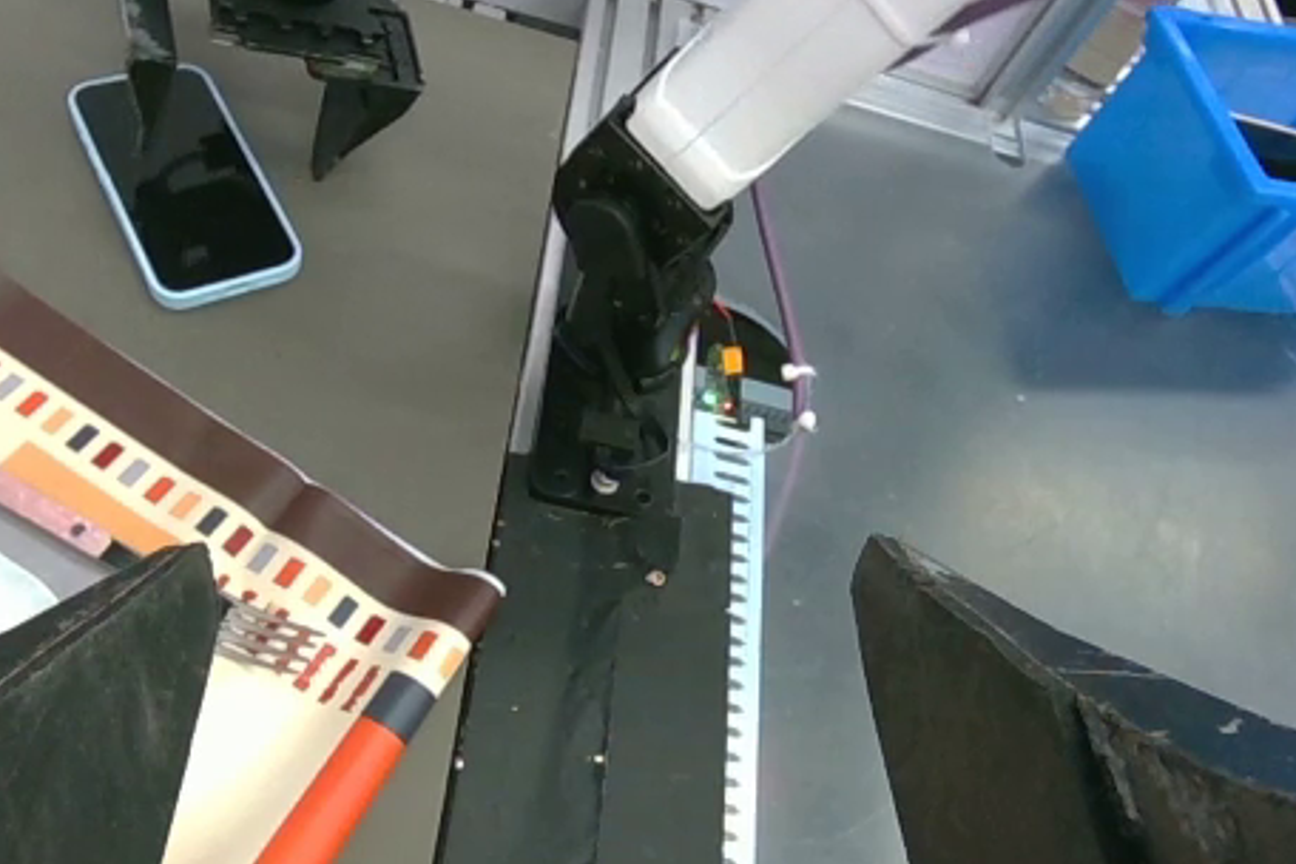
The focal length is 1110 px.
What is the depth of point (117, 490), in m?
0.474
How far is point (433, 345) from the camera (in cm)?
55.7
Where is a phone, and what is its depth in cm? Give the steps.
Location: (203, 220)
Edges: (114, 214), (248, 152)
Size in pixels = √((248 - 114)² + (214 - 152)²) = 148 px
Real size ≈ 7.8 cm
Distance = focal length × real size / size in pixels = 1110 × 7.8 / 148 = 58.5 cm
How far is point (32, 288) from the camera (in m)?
0.520
